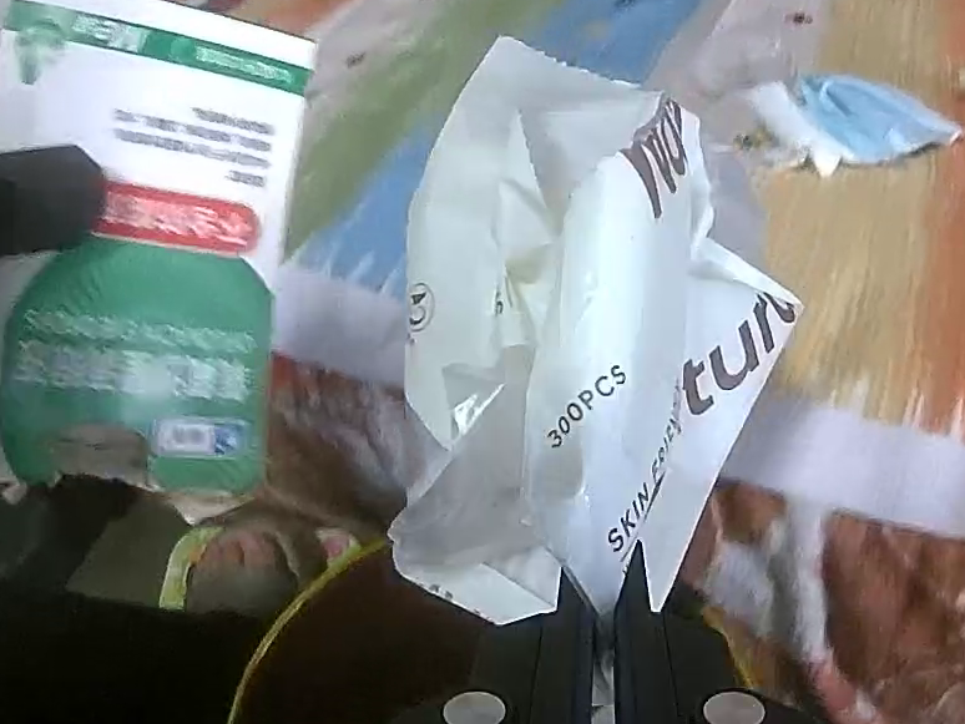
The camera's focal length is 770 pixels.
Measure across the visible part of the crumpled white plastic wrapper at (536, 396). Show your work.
True size: about 9.8 cm
Edges: (443, 593), (676, 103)
Size in pixels = sqrt((676 - 443)^2 + (593 - 103)^2) = 543 px
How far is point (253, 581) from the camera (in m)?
0.58
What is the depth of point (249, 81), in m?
0.14
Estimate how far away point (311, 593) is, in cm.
34.0
